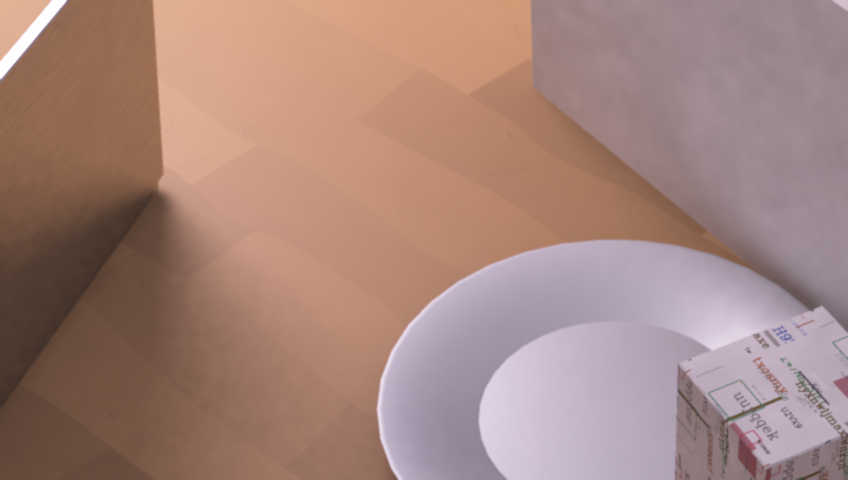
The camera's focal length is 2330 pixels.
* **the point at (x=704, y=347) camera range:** 1.31 meters
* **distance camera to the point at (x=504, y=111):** 1.48 meters
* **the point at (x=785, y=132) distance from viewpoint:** 1.27 meters
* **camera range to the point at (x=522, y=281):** 1.35 meters
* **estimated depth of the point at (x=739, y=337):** 1.31 meters
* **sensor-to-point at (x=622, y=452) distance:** 1.25 meters
